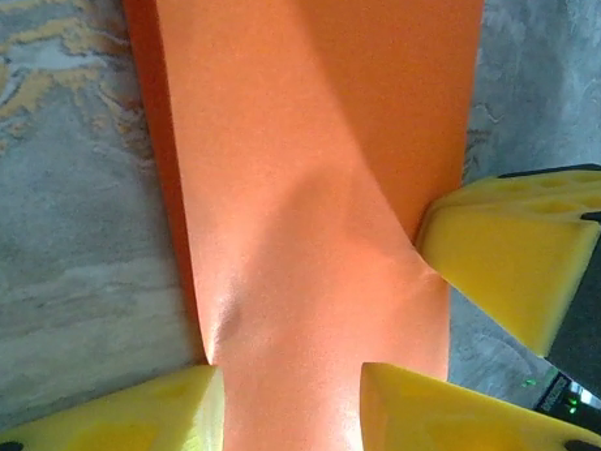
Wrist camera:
Input: Is it the case that the spot at pixel 77,81 lies farther from the camera than the folded orange sheet at 316,82?
Output: no
Input: Check which of the spot at pixel 370,102 and the spot at pixel 589,124 is farther from the camera.
Output: the spot at pixel 589,124
Input: Which is the closer of the two, the spot at pixel 312,89 or the spot at pixel 515,1?
Output: the spot at pixel 312,89
Input: Say the depth of the spot at pixel 342,258.
Output: approximately 4.6 in
Input: Find the distance between the spot at pixel 539,346 and the camera.
Output: approximately 4.9 in
